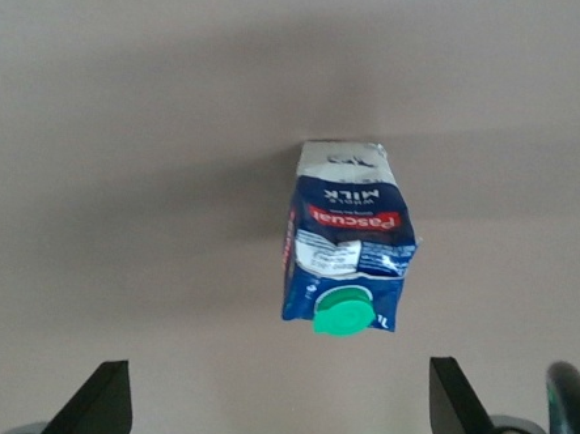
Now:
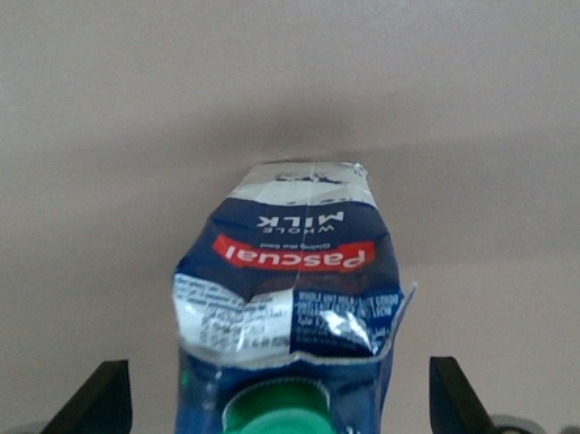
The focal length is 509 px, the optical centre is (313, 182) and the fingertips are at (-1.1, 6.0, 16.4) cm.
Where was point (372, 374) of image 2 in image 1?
[396, 286]
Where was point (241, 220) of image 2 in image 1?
[314, 192]
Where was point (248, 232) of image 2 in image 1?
[320, 201]
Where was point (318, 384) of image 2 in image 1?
[368, 290]
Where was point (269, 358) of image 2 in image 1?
[346, 274]
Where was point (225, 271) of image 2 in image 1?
[318, 227]
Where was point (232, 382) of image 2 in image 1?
[325, 285]
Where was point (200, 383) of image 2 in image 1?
[306, 285]
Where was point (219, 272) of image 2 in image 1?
[317, 228]
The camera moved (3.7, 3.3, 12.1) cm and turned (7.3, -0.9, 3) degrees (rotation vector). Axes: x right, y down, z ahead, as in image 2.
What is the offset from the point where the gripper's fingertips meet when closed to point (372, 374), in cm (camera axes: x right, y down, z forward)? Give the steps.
Match in image 1: (396, 286)
Lens distortion: small
Corrected for the turn = (396, 286) rotated by (-7.3, 0.9, -3) degrees = (415, 351)
Disparity in x = 415 − 372 = 43 px
Pixels from centre = 415 − 313 = 102 px
Depth = (focal length × move right − pixels from centre × move ahead) ÷ disparity = (509 × 3.7 − 102 × 12.1) ÷ 43 = (1883.3 − 1234.2) ÷ 43 = 649.1 ÷ 43 = 15.1 cm
Right of the camera = (x − centre x) × depth ÷ focal length = (372 − 313) × 15.1 ÷ 509 = 1.8 cm
Down from the camera = (y − centre y) × depth ÷ focal length = (374 − 182) × 15.1 ÷ 509 = 5.7 cm
From the fingertips = (right, down, depth) − fingertips = (1.8, 5.7, 15.1) − (-1.1, 6.0, 16.4) = (2.9, -0.3, -1.3) cm
Would closing now pinch that exact spot? maybe
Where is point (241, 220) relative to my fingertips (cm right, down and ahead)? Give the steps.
Match in image 1: (314, 192)
Lens distortion: small
Corrected for the turn = (314, 192) rotated by (-7.3, 0.9, -3) degrees = (324, 257)
Disparity in x = 324 − 241 = 83 px
Pixels from centre = 324 − 313 = 11 px
Depth = (focal length × move right − pixels from centre × move ahead) ÷ disparity = (509 × 3.7 − 11 × 12.1) ÷ 83 = (1883.3 − 133.1) ÷ 83 = 1750.2 ÷ 83 = 21.1 cm
Right of the camera = (x − centre x) × depth ÷ focal length = (241 − 313) × 21.1 ÷ 509 = -3.0 cm
Down from the camera = (y − centre y) × depth ÷ focal length = (220 − 182) × 21.1 ÷ 509 = 1.6 cm
From the fingertips = (right, down, depth) − fingertips = (-3.0, 1.6, 21.1) − (-1.1, 6.0, 16.4) = (-1.9, -4.4, 4.7) cm
Would closing now pinch that exact spot? no
